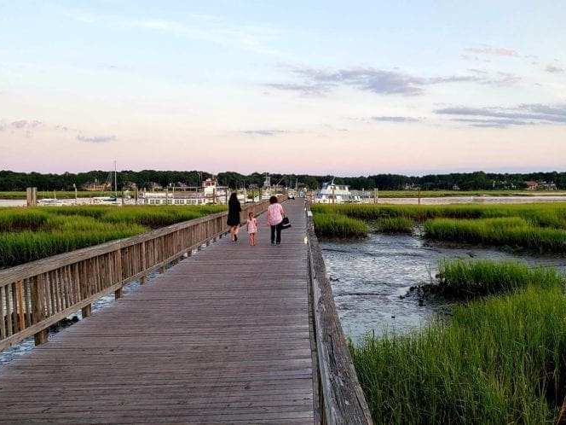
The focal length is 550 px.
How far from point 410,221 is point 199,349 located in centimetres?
2839

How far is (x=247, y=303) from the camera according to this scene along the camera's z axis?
8.26 m

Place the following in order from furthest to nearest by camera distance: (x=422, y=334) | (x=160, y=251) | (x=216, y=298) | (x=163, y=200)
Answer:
(x=163, y=200) → (x=160, y=251) → (x=216, y=298) → (x=422, y=334)

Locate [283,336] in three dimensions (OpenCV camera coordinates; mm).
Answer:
(11, 1438, 6348)

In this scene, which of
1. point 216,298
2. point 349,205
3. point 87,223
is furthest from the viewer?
point 349,205

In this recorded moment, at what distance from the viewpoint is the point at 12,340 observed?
593cm

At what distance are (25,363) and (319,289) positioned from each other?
9.96ft

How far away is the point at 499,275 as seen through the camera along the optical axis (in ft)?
43.2

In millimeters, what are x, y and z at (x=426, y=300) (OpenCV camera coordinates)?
(3456, 2122, 12916)

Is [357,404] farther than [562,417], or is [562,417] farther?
[562,417]

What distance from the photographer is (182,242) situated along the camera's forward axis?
46.8 ft

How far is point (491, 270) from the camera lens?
13.5 meters

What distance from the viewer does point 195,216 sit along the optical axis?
1328 inches

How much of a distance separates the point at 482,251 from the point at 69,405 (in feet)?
68.2

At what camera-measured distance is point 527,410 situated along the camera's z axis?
15.2ft

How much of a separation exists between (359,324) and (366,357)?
4.14m

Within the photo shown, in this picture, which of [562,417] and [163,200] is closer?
[562,417]

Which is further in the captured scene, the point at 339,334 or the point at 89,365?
the point at 89,365

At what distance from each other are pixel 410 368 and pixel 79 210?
35244 millimetres

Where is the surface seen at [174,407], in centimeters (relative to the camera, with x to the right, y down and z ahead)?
(-85, 153, 436)

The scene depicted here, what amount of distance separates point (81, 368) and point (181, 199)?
6520cm

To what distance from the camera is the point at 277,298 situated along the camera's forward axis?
28.2 ft

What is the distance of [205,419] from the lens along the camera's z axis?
13.5ft
